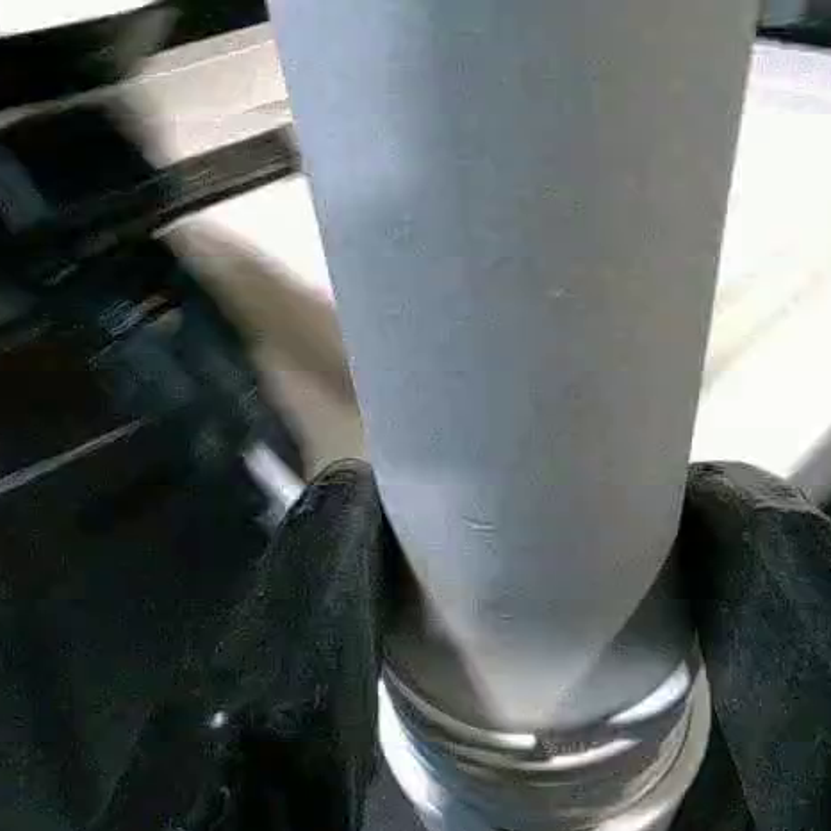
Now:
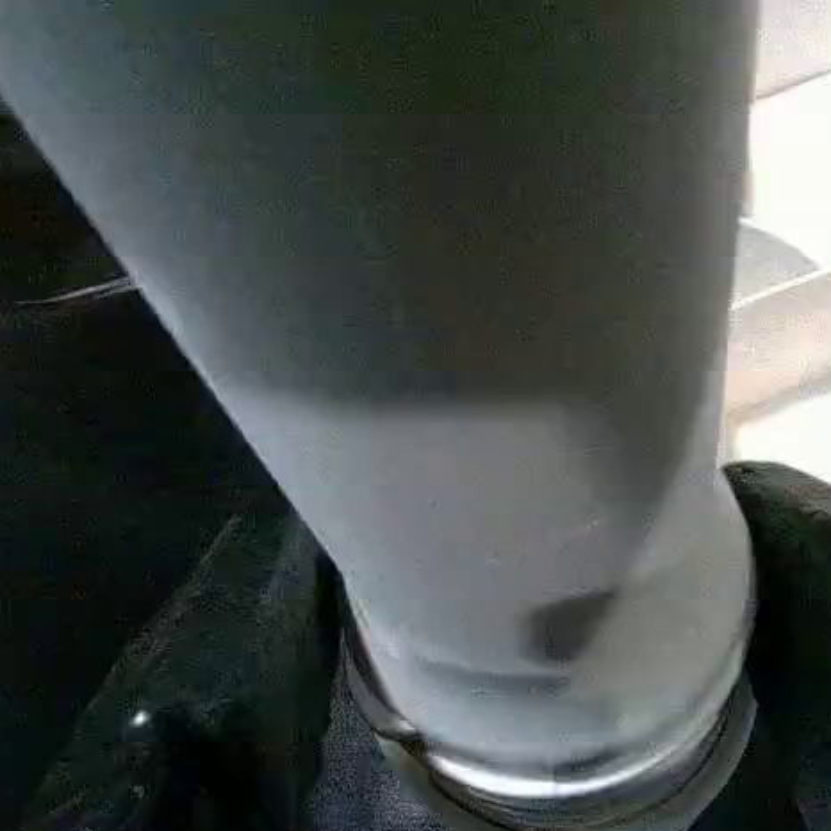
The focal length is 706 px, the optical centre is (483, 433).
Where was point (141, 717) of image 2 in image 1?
on the gripper
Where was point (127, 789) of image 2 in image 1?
on the gripper
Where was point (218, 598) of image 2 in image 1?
on the gripper
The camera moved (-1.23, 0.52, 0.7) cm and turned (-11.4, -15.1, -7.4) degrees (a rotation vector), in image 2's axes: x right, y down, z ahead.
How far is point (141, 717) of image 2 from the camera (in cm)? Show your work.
In image 1: it moves with the camera, so can't triangulate
Depth by eye ~ 5.9 cm
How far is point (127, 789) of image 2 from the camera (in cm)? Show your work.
In image 1: it moves with the camera, so can't triangulate
Depth by eye ~ 5.4 cm
